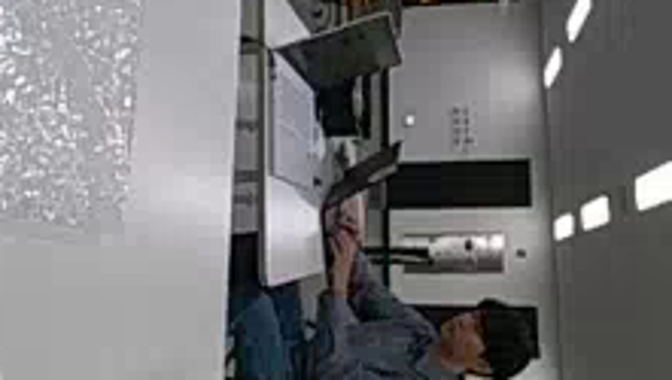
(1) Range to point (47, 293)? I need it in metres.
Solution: approximately 0.360 m
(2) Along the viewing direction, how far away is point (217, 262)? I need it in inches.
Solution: approximately 25.1 in
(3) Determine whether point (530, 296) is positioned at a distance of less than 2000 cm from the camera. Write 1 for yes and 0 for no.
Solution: 1
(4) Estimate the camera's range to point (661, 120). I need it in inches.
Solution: approximately 202.7 in
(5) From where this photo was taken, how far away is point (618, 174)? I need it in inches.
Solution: approximately 254.0 in
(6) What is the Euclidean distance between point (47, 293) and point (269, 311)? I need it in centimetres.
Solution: approximately 149.9 cm
